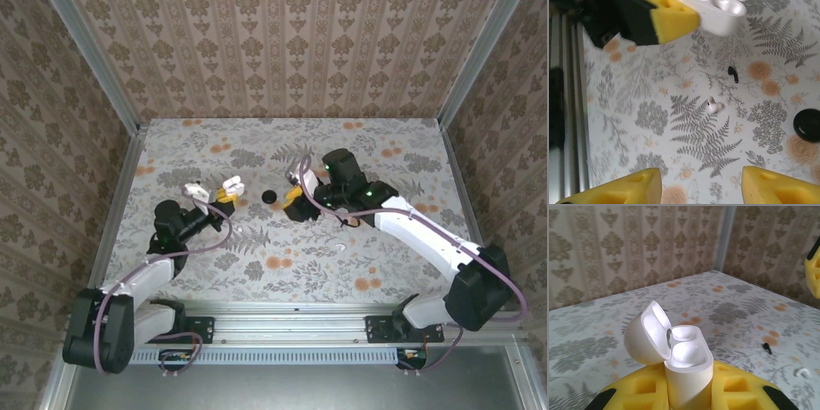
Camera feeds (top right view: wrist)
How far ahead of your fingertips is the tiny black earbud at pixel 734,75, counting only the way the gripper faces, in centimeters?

I'd say 29 cm.

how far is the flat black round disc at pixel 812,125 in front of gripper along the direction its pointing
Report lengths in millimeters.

The flat black round disc at pixel 812,125: 177 mm.

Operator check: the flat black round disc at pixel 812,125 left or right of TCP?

Right, I think.

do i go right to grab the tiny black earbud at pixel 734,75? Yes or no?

yes

